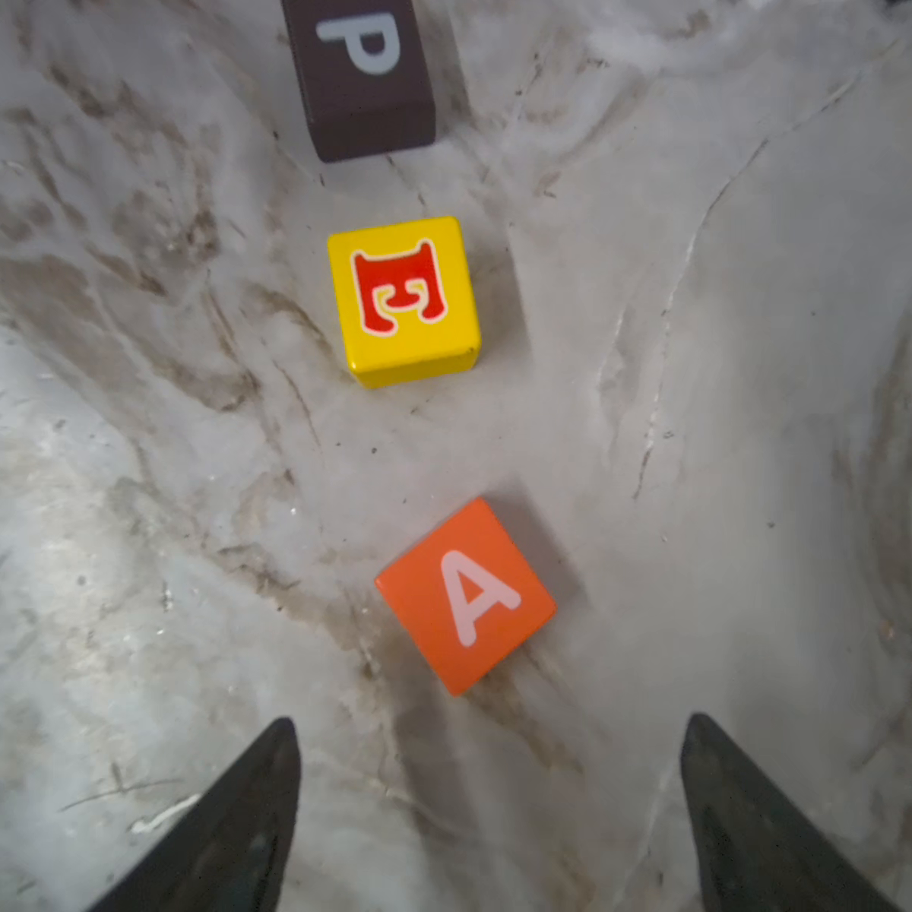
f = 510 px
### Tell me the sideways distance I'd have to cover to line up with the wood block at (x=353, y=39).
Left 3.3 cm

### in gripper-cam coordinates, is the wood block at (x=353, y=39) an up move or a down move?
Up

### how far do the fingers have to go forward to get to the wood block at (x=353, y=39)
7.9 cm

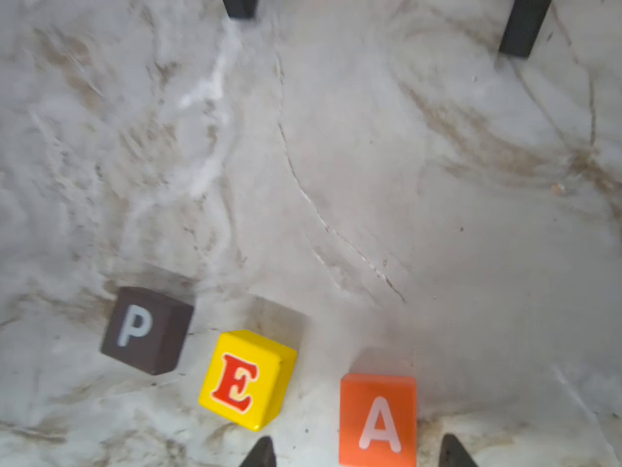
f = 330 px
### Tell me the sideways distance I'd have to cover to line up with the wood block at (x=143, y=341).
Left 9.5 cm

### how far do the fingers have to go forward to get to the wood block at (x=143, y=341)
5.3 cm

